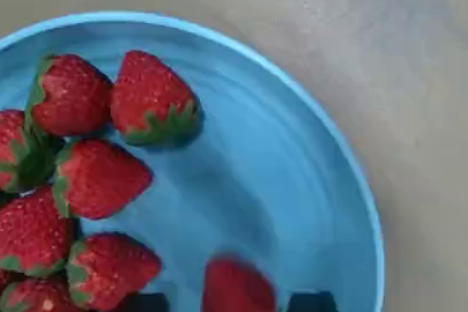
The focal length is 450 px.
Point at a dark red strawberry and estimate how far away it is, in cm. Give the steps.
Position in the image: (156, 109)
Endpoints: (156, 57), (156, 143)
Apparent size = 143 - 57 = 86 px
Physical size ≈ 3.2 cm
Distance from the camera = focal length × physical size / apparent size = 450 × 3.2 / 86 = 16.7 cm
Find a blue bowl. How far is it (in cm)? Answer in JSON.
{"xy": [269, 186], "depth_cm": 18.5}
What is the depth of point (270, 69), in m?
0.153
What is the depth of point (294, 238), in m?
0.189
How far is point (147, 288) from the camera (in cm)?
19.7
